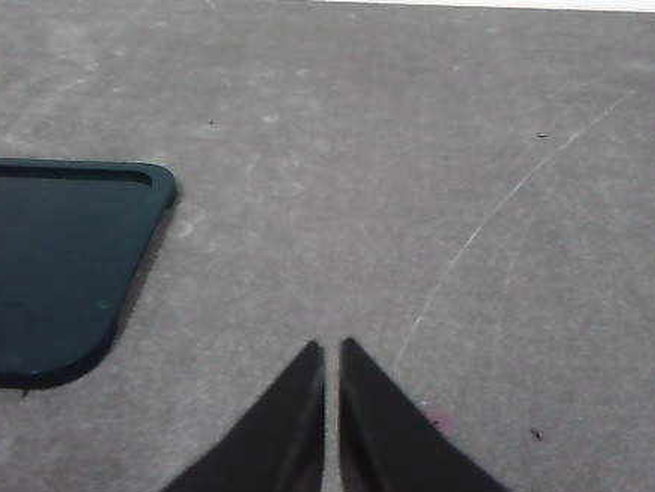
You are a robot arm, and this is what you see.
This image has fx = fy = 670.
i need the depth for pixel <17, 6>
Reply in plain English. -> Relative to the camera, pixel <17, 6> sits at a depth of 0.64 m.
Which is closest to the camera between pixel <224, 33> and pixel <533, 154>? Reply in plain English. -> Checking pixel <224, 33> against pixel <533, 154>, the one with less depth is pixel <533, 154>.
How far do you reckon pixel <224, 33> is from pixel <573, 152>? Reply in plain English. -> The distance of pixel <224, 33> from pixel <573, 152> is about 0.33 m.
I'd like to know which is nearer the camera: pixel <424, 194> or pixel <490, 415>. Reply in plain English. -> Of pixel <424, 194> and pixel <490, 415>, nearest the camera position is pixel <490, 415>.
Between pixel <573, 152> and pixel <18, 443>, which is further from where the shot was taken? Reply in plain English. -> Of pixel <18, 443> and pixel <573, 152>, the one with the larger depth is pixel <573, 152>.
